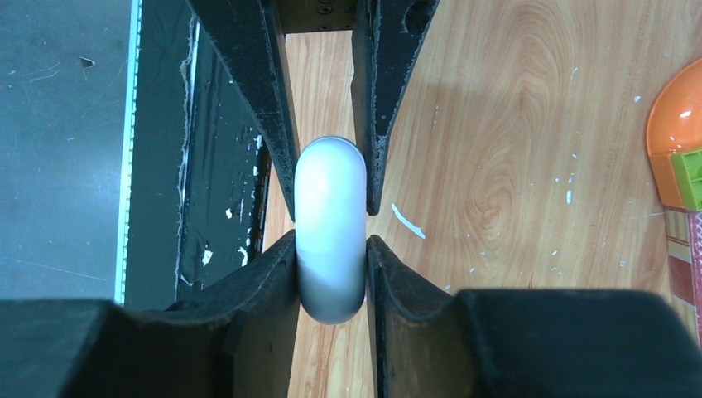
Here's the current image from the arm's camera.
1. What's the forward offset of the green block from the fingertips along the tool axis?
5.5 centimetres along the approach axis.
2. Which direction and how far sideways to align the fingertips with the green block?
Close to 18.9 centimetres right.
